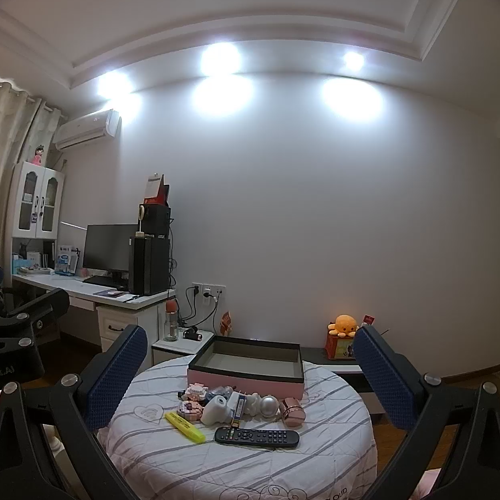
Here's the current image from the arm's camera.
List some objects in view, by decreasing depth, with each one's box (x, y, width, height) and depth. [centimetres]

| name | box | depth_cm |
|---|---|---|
| white air conditioner | [54, 109, 66, 42] | 170.3 |
| black computer monitor | [83, 224, 54, 65] | 166.2 |
| black computer tower | [128, 236, 42, 59] | 143.8 |
| orange plush toy | [328, 315, 31, 23] | 140.4 |
| pink and black box | [187, 335, 117, 66] | 67.7 |
| black remote control | [215, 426, 84, 22] | 36.1 |
| yellow highlighter | [164, 412, 42, 31] | 35.8 |

